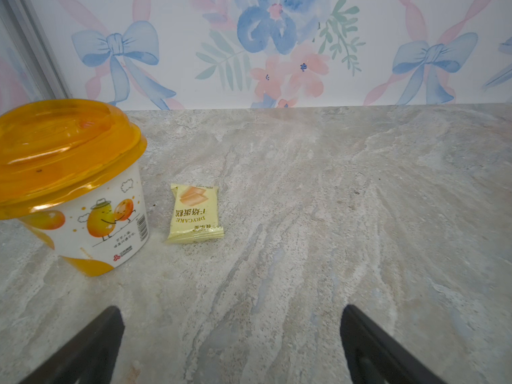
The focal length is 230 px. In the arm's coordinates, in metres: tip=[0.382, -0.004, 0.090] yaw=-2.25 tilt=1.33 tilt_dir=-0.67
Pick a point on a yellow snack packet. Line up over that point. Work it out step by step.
Yellow snack packet: pixel (195, 213)
Where the gripper would land: (232, 373)
Offset right in the image ≈ -0.033 m
Offset up in the image ≈ 0.113 m
Image right, in the arm's axes = (cos(yaw), sin(yaw)) = (cos(-2.25), sin(-2.25)) = (-0.628, -0.778)
Image up, in the arm's axes = (-sin(yaw), cos(yaw)) = (0.778, -0.628)
Move = offset right * image right + offset up * image up = -0.033 * (-0.628, -0.778) + 0.113 * (0.778, -0.628) = (0.109, -0.045) m
New position = tip + move = (0.382, -0.004) + (0.109, -0.045) = (0.491, -0.049) m
Distance to move = sqrt(0.109^2 + (-0.045)^2) = 0.118 m
Lined up before the move (within 0.02 m)? 0.118 >= 0.02, so no
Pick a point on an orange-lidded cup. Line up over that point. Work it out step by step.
Orange-lidded cup: pixel (54, 176)
Where the gripper would land: (232, 373)
Offset right in the image ≈ -0.093 m
Offset up in the image ≈ 0.058 m
Image right, in the arm's axes = (cos(yaw), sin(yaw)) = (cos(-2.25), sin(-2.25)) = (-0.628, -0.778)
Image up, in the arm's axes = (-sin(yaw), cos(yaw)) = (0.778, -0.628)
Move = offset right * image right + offset up * image up = -0.093 * (-0.628, -0.778) + 0.058 * (0.778, -0.628) = (0.104, 0.036) m
New position = tip + move = (0.382, -0.004) + (0.104, 0.036) = (0.486, 0.032) m
Distance to move = sqrt(0.104^2 + 0.036^2) = 0.110 m
Lined up before the move (within 0.02 m)? 0.110 >= 0.02, so no
